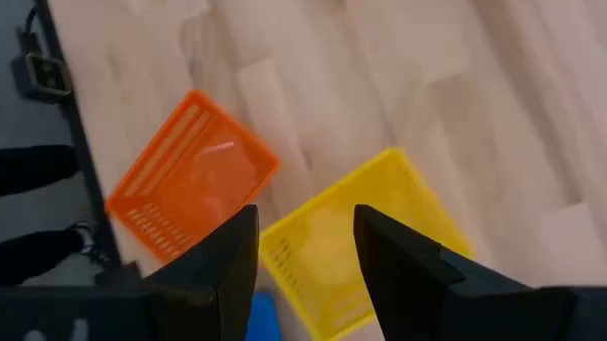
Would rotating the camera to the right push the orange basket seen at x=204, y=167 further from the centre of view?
Yes.
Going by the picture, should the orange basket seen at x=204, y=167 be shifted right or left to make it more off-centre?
Left.
